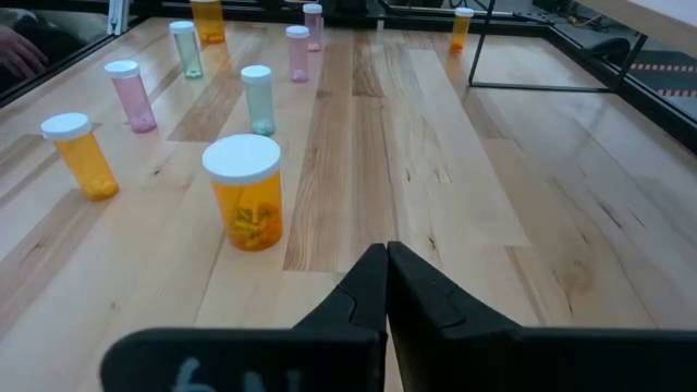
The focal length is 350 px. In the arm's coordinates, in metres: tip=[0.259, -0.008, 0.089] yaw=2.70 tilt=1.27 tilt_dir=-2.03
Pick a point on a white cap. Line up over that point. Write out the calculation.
White cap: pixel (243, 157)
Going straight down, the gripper lands: below the image
Gap right in the image ≈ -0.075 m
Gap up in the image ≈ 0.102 m
Image right, in the arm's axes = (cos(yaw), sin(yaw)) = (cos(2.70), sin(2.70)) = (-0.904, 0.427)
Image up, in the arm's axes = (-sin(yaw), cos(yaw)) = (-0.427, -0.904)
Move = gap right × image right + gap up × image up = -0.075 × (-0.904, 0.427) + 0.102 × (-0.427, -0.904) = (0.024, -0.124) m
New position = tip + move = (0.259, -0.008) + (0.024, -0.124) = (0.283, -0.132) m
Distance to move = √(0.024² + (-0.124)²) = 0.126 m
Lined up to begin with (within 0.02 m)? 0.126 ≥ 0.02, so no
